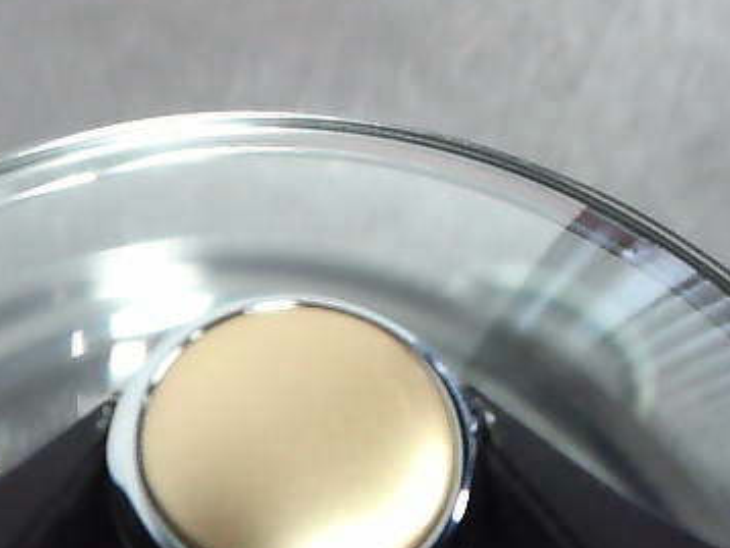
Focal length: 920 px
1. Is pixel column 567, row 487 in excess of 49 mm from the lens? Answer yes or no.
yes
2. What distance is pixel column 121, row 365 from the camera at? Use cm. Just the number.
17.1
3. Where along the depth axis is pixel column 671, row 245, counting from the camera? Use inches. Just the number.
7.0
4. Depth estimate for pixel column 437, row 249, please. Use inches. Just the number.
7.5
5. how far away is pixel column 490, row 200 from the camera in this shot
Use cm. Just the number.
19.0
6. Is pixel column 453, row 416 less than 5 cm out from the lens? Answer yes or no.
no
